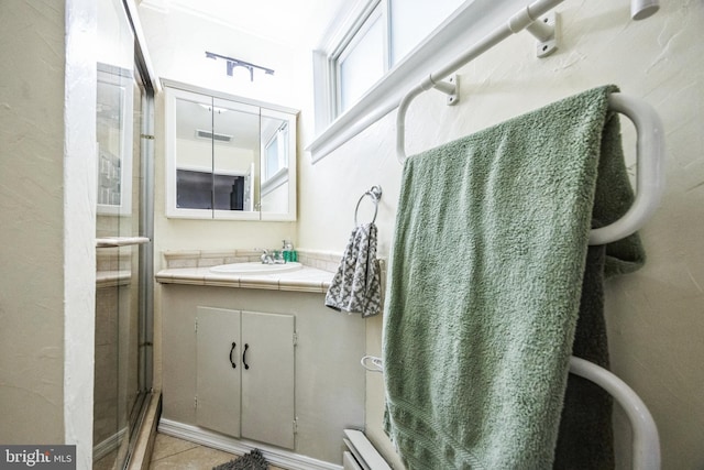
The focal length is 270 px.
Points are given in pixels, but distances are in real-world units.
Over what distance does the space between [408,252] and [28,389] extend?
0.72 m

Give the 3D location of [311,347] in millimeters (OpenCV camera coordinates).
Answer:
(-170, 476, 1150)

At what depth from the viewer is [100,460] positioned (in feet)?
2.63

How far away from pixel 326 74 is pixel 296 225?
3.41 feet

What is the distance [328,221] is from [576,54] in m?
1.24

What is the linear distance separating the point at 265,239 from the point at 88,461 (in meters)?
1.48

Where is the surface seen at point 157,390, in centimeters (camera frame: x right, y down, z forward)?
(-114, 91, 159)

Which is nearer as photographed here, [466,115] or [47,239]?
[47,239]

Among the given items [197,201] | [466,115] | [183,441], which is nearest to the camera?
[466,115]

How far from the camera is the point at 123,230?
1.12m

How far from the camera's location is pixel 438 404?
497 millimetres

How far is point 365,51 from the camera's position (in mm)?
1471

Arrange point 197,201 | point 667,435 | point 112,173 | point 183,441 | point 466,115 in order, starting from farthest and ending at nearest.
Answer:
1. point 197,201
2. point 183,441
3. point 112,173
4. point 466,115
5. point 667,435

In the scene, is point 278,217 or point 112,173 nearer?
point 112,173

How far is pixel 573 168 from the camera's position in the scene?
0.35 metres

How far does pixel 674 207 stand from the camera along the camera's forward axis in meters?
0.40

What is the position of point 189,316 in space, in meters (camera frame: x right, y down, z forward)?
(-0.81, 0.40, 1.35)

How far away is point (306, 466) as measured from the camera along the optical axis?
3.84 ft

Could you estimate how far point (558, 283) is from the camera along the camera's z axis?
13.4 inches

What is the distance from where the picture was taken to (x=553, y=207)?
36 cm

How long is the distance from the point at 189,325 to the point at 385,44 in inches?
63.2

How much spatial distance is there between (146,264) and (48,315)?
4.29 feet

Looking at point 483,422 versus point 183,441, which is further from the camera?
point 183,441
